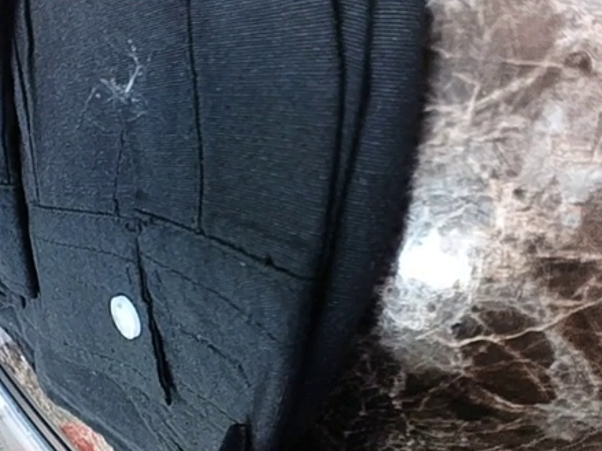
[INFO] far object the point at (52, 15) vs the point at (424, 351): point at (52, 15)
